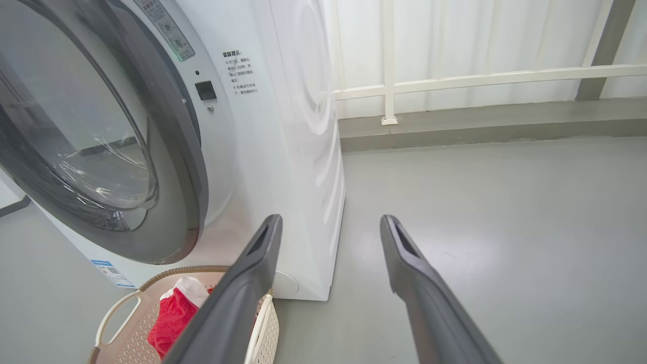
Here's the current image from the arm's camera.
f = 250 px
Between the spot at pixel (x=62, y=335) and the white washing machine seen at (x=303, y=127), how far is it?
roughly 32.8 in
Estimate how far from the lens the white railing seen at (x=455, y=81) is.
roughly 43.0 in
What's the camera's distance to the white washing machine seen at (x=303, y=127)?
roughly 15.8 in
